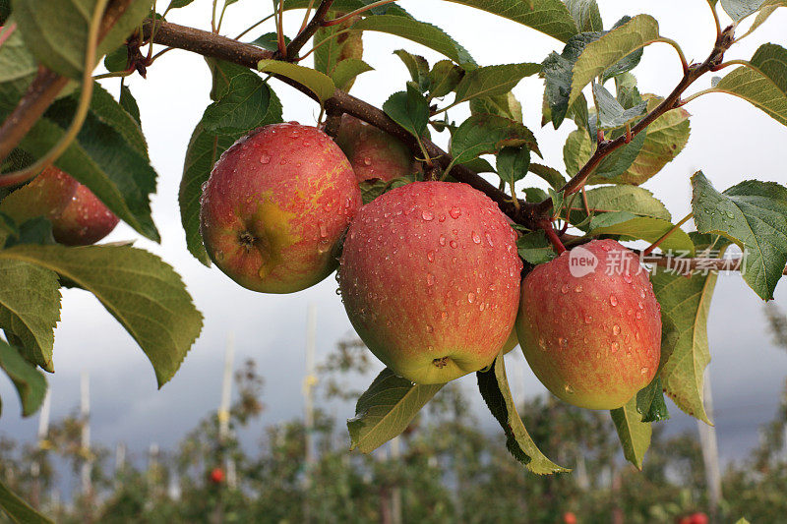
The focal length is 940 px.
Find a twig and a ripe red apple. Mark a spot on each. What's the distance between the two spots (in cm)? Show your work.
Twig: at (647, 118), depth ~ 36.6 cm
Ripe red apple: at (431, 280), depth ~ 34.5 cm
Difference across the image ~ 10.5 cm
Depth difference = 36.6 - 34.5 = 2.1 cm
Distance = sqrt(difference across the image**2 + depth difference**2) = sqrt(10.5**2 + 2.1**2) = 10.7 cm
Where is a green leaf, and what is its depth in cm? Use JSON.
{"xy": [684, 337], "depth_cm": 43.7}
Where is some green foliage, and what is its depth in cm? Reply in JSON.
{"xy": [512, 420], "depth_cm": 38.4}
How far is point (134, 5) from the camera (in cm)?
24.9
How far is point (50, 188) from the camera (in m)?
0.443
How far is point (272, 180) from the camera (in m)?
0.369
